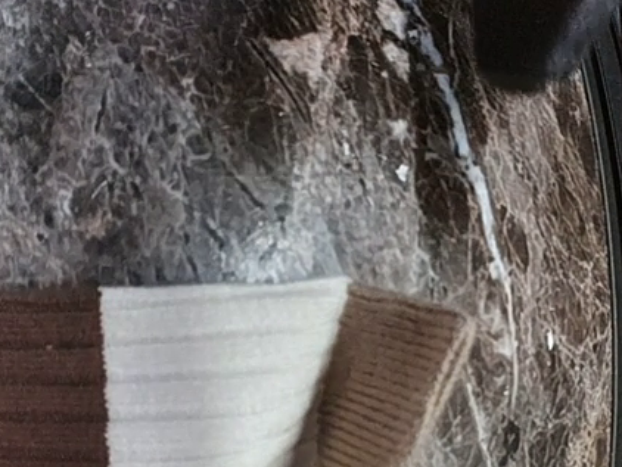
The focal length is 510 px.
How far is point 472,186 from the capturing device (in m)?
0.13

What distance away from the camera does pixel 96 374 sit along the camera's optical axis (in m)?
0.07

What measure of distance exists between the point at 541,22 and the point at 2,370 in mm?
96

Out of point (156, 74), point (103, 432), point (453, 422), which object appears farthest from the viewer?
point (453, 422)

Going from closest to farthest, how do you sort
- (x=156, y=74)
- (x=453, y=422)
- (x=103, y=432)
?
(x=103, y=432) → (x=156, y=74) → (x=453, y=422)

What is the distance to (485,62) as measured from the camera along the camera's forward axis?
71mm

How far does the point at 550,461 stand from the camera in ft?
0.43

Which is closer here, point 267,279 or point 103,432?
point 103,432

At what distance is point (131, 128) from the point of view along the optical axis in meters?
0.09

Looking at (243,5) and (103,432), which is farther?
(243,5)

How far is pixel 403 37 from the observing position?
5.01 inches

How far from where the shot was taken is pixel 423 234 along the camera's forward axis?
0.12 m

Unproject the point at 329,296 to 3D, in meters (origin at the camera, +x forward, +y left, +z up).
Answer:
(0.096, -0.004, -0.012)

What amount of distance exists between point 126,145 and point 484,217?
92mm

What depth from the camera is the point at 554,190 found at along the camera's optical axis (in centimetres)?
15.0

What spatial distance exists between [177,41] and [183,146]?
23mm

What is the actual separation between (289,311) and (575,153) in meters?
0.13

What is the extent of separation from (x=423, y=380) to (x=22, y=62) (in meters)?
0.09

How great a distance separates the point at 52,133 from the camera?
0.268ft

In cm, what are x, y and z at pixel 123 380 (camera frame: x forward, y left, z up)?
(7.7, 3.1, -2.4)

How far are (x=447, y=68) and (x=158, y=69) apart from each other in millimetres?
80

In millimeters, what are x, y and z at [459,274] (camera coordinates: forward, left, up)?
(123, -37, -10)

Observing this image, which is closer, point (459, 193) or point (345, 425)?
point (345, 425)
